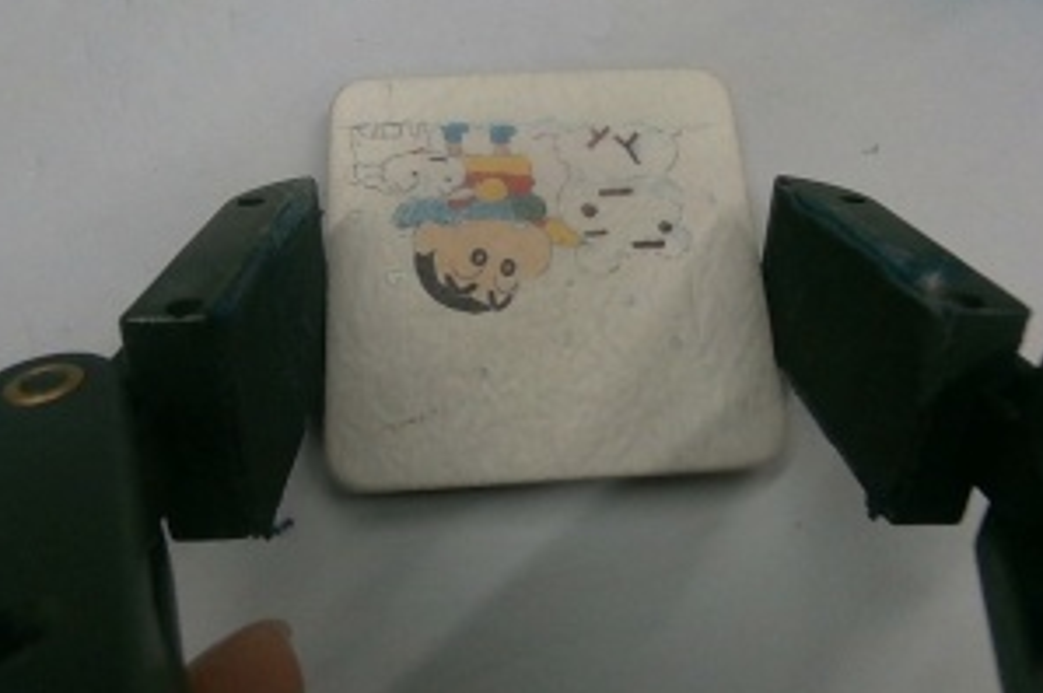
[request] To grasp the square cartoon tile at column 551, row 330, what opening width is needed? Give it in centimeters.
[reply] 5.5
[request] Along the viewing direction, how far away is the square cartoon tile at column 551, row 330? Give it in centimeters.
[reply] 9.5
